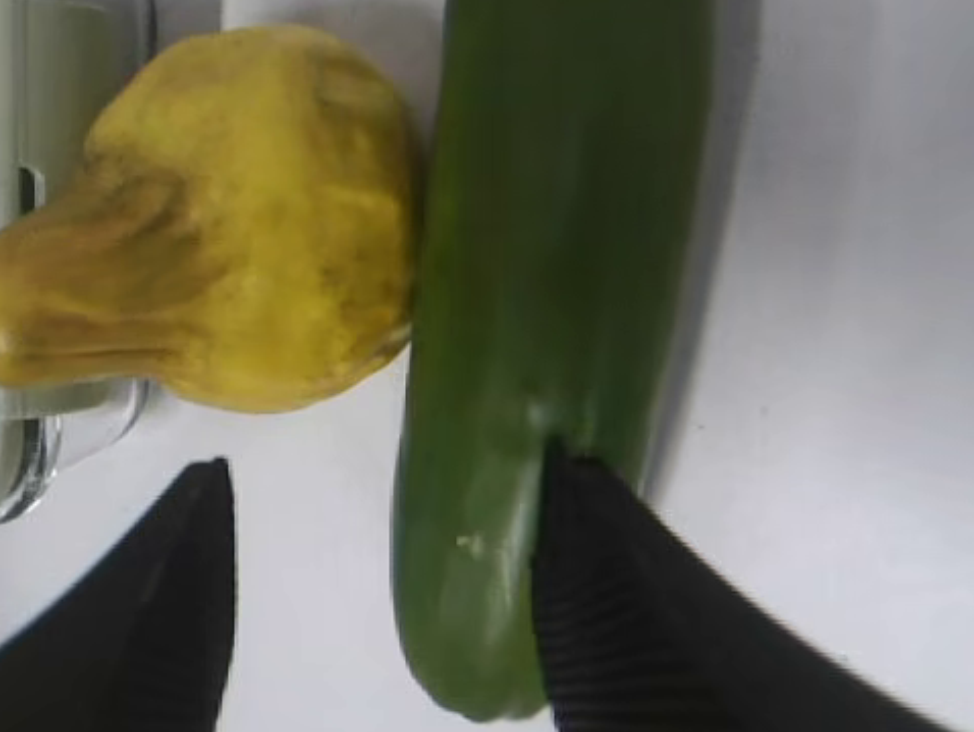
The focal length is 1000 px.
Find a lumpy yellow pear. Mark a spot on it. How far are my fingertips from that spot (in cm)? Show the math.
Where the fingertips would meet: pixel (384, 513), depth ≈ 12.1 cm
Lumpy yellow pear: pixel (223, 249), depth ≈ 16.2 cm
Ahead = object depth − fingertip depth = 16.2 − 12.1 = 4.1 cm
Right of the fingertips ≈ -2.7 cm
Down from the fingertips ≈ -3.4 cm
Straight-line distance = √(ahead² + right² + down²) = √(4.1² + (-2.7)² + (-3.4)²) = 6.0 cm
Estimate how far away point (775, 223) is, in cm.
17.2
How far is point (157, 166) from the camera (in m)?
0.16
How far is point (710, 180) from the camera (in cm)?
17.7
